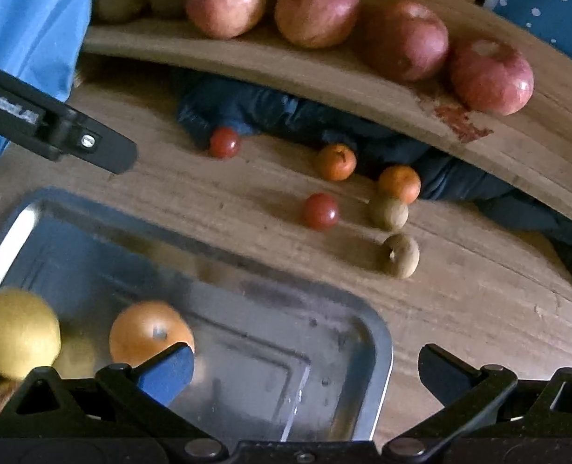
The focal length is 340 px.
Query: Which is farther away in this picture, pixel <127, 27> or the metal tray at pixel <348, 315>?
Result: pixel <127, 27>
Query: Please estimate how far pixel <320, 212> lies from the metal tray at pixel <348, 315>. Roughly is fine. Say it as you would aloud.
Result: seventy-one millimetres
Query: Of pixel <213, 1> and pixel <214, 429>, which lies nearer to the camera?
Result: pixel <214, 429>
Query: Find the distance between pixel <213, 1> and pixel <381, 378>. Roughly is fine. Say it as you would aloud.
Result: two hundred seventy-eight millimetres
